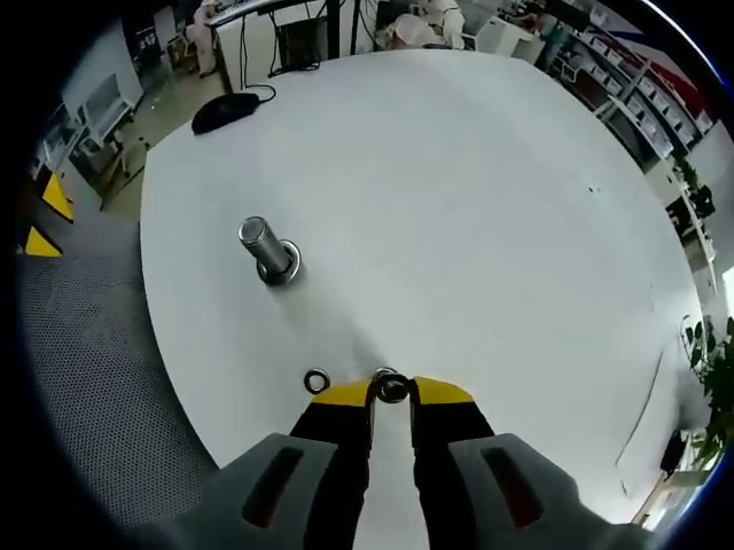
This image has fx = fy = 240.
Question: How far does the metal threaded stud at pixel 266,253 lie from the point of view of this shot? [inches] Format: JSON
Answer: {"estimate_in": 5.4}

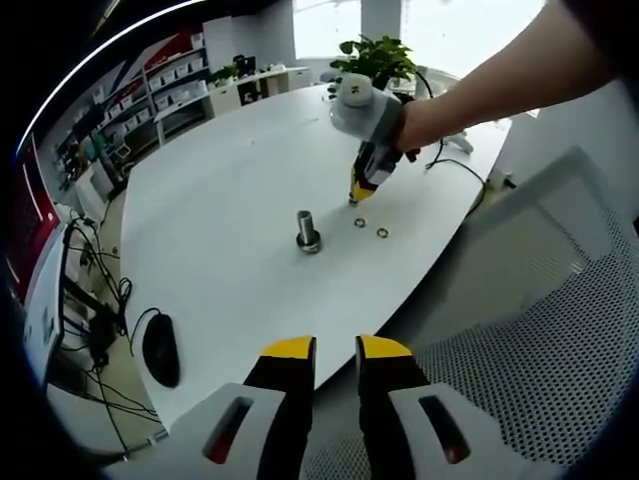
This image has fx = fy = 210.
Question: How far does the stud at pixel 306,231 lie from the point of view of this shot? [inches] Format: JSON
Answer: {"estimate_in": 11.1}

